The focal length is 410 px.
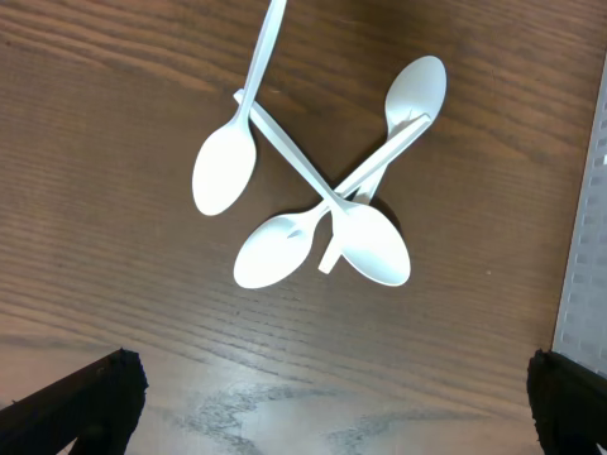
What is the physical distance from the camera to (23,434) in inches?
2.53

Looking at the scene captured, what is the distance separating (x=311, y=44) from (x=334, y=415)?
25.6cm

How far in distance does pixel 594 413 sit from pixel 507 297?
9.17 inches

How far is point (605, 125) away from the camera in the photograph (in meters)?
0.27

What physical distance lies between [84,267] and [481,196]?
275 mm

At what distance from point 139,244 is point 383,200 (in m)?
0.17

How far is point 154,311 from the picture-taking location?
0.926 feet

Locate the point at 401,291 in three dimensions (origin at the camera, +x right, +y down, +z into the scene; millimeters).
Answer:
(68, 44, 281)

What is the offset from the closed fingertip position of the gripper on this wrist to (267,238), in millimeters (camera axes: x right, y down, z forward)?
(-29, -27, 179)

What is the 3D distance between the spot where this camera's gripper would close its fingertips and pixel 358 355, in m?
0.20

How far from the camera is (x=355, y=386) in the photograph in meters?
0.28

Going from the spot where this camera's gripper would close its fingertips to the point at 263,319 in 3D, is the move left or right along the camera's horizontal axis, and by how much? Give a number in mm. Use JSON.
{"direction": "left", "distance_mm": 32}

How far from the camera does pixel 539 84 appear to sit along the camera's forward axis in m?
0.28

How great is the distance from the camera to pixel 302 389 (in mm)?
281

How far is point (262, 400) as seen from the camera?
0.28 m

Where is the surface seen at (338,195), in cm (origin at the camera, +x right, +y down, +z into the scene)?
(2.4, -2.1, 27.4)

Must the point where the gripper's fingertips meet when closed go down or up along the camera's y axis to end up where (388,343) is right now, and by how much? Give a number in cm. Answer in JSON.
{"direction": "down", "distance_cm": 4.6}

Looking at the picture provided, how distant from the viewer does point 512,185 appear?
28.1 cm

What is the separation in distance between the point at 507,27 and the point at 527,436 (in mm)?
292

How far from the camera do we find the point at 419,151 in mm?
282

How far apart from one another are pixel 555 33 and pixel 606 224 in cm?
14.4

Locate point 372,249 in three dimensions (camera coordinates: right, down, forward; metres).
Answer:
(0.045, 0.014, 0.263)
